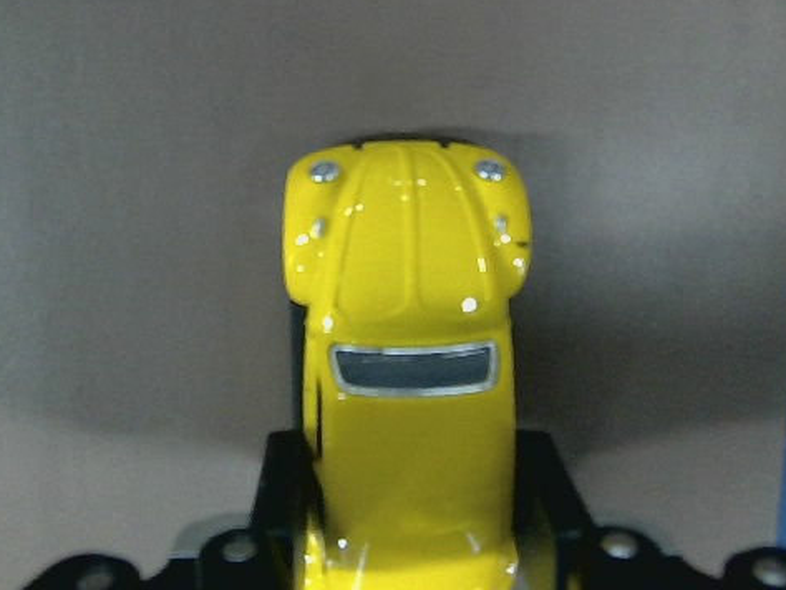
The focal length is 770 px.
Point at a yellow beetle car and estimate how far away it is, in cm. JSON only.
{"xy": [408, 232], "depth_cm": 14.0}
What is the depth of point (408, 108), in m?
0.17
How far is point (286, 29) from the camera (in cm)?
16.4
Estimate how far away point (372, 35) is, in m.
0.17
